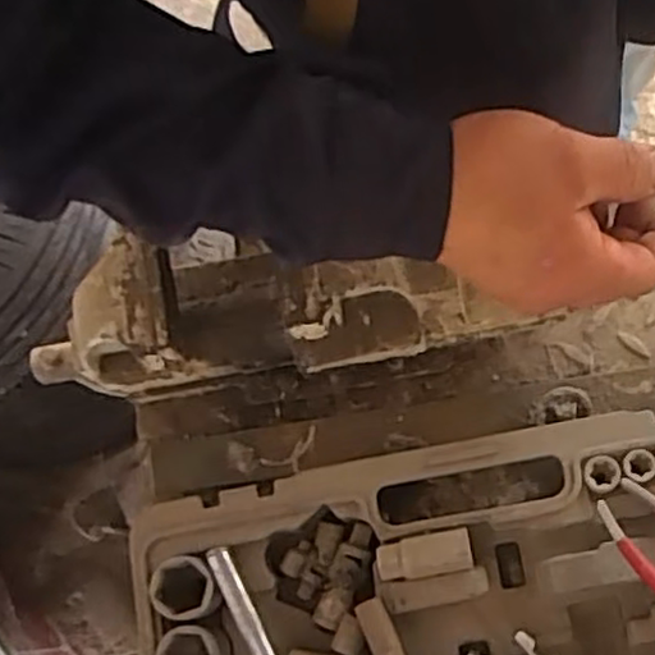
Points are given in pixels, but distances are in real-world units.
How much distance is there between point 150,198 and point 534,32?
202 millimetres

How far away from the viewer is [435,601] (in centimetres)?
52.4

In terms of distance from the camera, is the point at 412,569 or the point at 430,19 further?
the point at 412,569

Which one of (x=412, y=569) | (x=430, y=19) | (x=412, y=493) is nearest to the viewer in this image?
(x=430, y=19)

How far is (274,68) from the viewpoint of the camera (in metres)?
0.36

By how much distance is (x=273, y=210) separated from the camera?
36.8cm

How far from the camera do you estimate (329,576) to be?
557mm

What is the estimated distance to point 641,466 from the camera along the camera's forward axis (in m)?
0.52

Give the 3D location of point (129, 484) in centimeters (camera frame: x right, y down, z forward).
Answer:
(-31.1, 26.1, 140.0)

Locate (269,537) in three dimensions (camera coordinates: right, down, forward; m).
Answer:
(-0.039, 0.145, 0.569)

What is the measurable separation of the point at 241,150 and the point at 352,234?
5.4 cm

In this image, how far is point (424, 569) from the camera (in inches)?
20.67

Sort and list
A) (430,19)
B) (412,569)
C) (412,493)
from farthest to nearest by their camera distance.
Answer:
(412,493) → (412,569) → (430,19)

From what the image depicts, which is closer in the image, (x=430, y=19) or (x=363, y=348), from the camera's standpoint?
(x=430, y=19)

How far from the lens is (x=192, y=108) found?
35.2cm

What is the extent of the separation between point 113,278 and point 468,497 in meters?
0.27

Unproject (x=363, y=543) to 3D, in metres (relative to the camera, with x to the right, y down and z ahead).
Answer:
(0.025, 0.148, 0.559)

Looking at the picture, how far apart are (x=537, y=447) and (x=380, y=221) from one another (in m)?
0.24

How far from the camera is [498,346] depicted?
613 millimetres

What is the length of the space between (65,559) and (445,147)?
1.31m

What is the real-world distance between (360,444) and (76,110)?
0.32 m

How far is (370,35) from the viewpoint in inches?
16.25

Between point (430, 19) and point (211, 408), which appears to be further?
point (211, 408)
